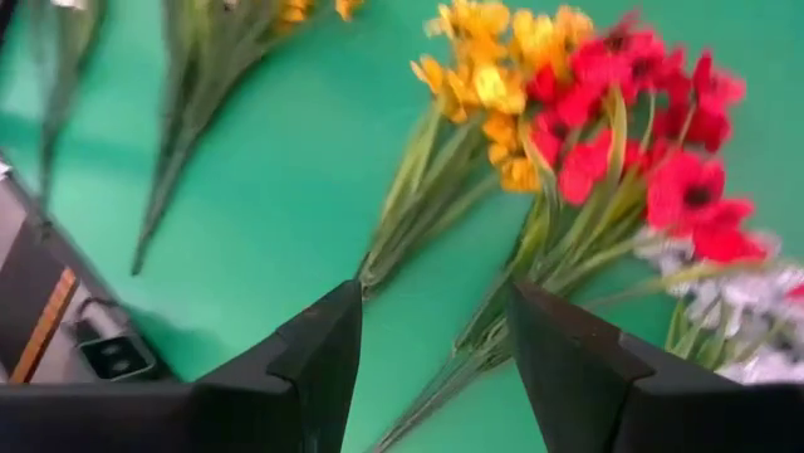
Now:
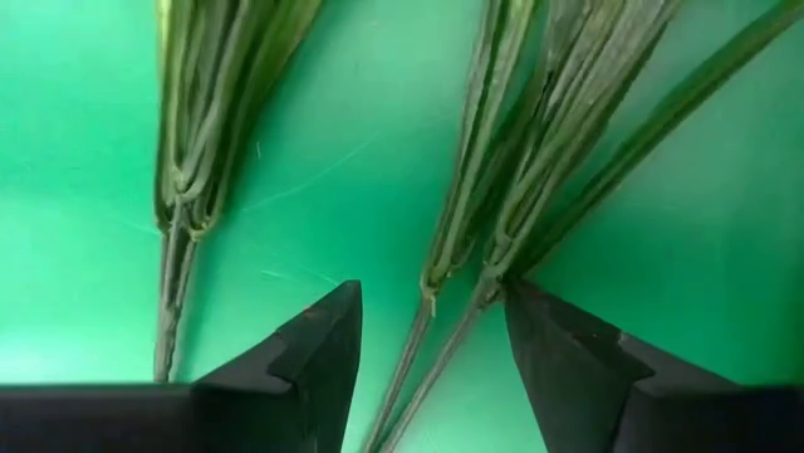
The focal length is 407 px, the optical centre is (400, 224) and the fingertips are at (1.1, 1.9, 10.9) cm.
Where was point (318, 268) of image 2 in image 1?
[406, 332]
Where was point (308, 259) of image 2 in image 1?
[405, 326]
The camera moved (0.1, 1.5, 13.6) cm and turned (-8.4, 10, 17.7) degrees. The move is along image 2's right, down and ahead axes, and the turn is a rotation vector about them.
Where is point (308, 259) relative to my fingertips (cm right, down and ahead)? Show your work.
Match in image 1: (405, 326)
Lens distortion: small
With the camera's turn undone = (405, 326) rotated by (8.4, -10, -17.7) degrees = (357, 270)
Disparity in x = 357 - 308 = 49 px
Pixels from centre = 357 - 400 = -43 px
Depth = (focal length * move right - pixels from centre * move ahead) / disparity = (407 * 0.1 - (-43) * 13.6) / 49 = (40.7 - (-584.8)) / 49 = 625.5 / 49 = 12.8 cm
Right of the camera = (x - centre x) * depth / focal length = (308 - 400) * 12.8 / 407 = -2.9 cm
Down from the camera = (y - centre y) * depth / focal length = (259 - 224) * 12.8 / 407 = 1.1 cm
From the fingertips = (right, down, depth) - fingertips = (-2.9, 1.1, 12.8) - (1.1, 1.9, 10.9) = (-4.0, -0.8, 1.9) cm
Between the fingers? no
